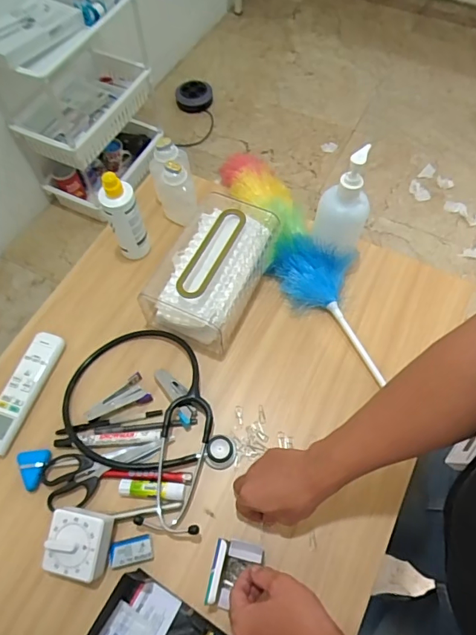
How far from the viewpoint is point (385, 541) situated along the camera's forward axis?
1.823ft

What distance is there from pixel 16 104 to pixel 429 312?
1250 millimetres

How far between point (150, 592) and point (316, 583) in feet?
0.648

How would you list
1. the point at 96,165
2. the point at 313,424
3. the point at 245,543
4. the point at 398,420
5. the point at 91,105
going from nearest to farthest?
1. the point at 398,420
2. the point at 245,543
3. the point at 313,424
4. the point at 91,105
5. the point at 96,165

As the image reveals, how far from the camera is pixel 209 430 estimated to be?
611mm

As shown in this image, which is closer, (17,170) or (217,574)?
(217,574)

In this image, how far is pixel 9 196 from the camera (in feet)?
5.411

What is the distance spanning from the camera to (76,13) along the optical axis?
121.3 centimetres

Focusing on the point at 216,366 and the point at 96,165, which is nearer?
the point at 216,366

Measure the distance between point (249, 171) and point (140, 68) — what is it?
1005 millimetres

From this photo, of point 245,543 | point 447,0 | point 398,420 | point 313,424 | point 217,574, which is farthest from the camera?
point 447,0

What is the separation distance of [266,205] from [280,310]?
0.195 m

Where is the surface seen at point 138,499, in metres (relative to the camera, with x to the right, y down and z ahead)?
(-0.128, 0.233, 0.577)

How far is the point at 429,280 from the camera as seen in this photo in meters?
0.727

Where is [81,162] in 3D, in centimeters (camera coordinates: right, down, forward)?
(-50.3, -49.7, 144.6)

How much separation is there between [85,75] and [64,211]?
0.484 m

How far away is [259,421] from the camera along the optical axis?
0.624m

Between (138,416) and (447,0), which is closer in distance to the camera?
(138,416)

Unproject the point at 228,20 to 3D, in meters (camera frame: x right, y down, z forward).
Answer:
(-0.046, -1.471, 2.236)

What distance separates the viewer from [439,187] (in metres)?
1.759

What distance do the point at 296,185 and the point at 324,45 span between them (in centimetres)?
81.7

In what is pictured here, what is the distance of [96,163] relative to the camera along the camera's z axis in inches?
67.45

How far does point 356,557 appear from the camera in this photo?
55.0 cm
